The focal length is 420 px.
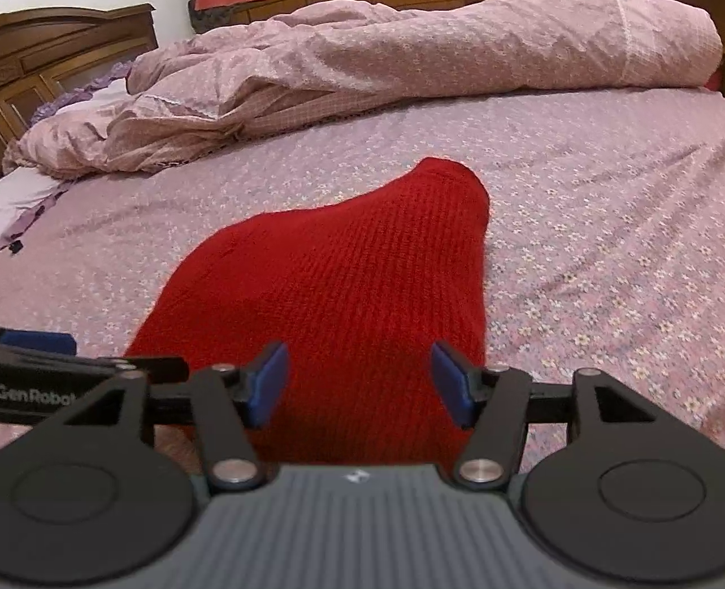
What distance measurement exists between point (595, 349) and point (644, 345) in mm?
39

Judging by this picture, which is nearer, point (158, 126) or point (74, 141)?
point (158, 126)

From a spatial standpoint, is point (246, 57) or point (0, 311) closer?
point (0, 311)

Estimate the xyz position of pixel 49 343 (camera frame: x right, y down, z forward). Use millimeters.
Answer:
(-195, 36, 209)

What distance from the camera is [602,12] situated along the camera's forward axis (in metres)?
0.62

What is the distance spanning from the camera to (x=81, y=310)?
1.341 ft

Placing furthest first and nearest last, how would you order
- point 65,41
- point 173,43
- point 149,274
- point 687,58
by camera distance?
point 65,41
point 173,43
point 687,58
point 149,274

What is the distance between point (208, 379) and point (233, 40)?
1.27m

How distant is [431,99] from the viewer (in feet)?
2.40

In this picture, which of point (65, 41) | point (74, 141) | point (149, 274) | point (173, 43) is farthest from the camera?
point (65, 41)

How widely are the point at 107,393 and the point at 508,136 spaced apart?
0.59 m

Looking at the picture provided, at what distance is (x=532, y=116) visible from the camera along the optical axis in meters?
0.58

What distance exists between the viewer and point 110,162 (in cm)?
77.7

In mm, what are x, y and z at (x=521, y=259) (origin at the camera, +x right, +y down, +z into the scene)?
(135, -28, 339)

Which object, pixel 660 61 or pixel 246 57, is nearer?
pixel 660 61

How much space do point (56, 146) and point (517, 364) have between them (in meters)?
1.16

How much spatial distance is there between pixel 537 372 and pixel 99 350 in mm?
379

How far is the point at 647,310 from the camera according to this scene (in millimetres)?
260

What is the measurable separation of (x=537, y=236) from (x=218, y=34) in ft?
3.84

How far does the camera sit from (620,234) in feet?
1.07

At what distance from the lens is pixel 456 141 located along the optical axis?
56.5 cm

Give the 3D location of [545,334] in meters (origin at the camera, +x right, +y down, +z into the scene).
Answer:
(0.129, 0.031, 0.277)

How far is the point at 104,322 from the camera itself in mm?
383
